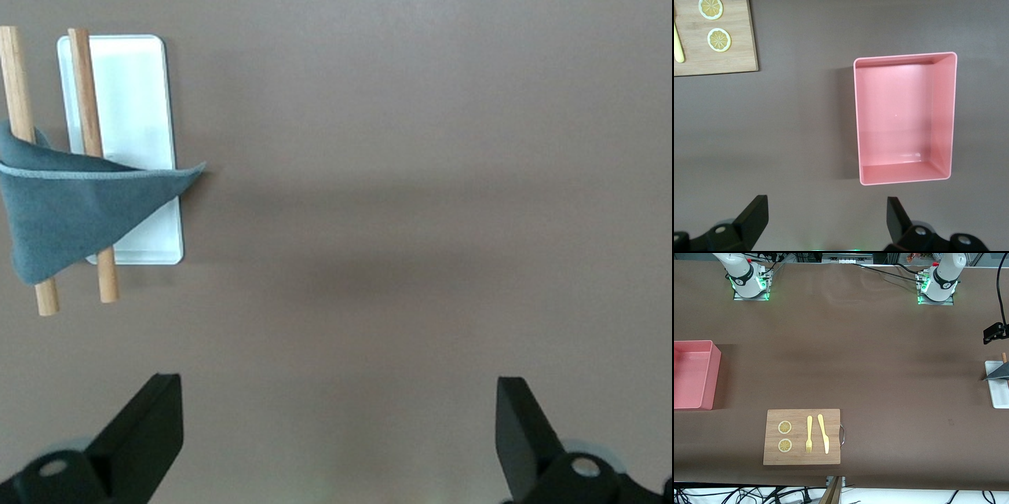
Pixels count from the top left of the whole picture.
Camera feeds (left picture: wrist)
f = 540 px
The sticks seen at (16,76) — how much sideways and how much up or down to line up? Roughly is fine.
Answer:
Left by 11 inches / up by 5 inches.
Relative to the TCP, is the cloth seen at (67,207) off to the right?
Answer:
No.
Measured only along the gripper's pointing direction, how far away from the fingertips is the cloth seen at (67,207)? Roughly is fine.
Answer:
Around 11 inches.
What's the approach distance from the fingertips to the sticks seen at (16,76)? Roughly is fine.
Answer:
Around 10 inches.
